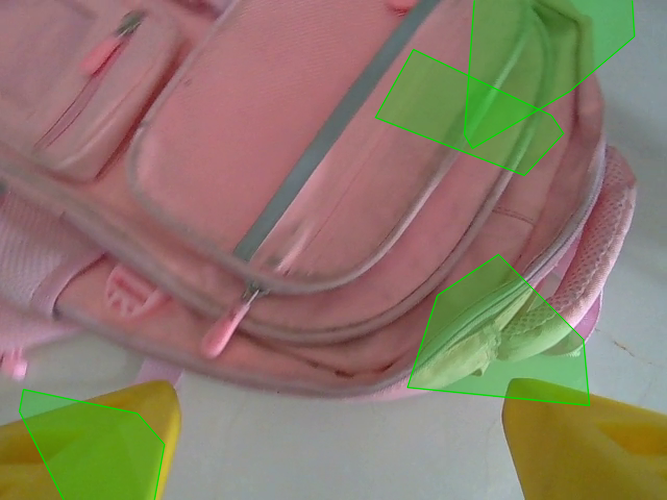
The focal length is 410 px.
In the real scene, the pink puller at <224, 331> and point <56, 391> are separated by 129 mm, point to point.
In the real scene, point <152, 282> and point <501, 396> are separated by 215 mm, point to point.
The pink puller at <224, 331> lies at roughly 196 mm from the camera.
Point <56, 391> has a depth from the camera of 241 mm.
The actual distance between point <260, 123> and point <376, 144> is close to 63 mm.
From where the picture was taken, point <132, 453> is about 75 mm away.
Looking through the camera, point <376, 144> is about 209 mm away.
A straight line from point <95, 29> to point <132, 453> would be 260 mm long.
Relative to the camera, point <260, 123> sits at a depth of 218 mm.
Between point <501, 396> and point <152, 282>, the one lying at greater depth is point <501, 396>.
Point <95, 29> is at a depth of 242 mm.
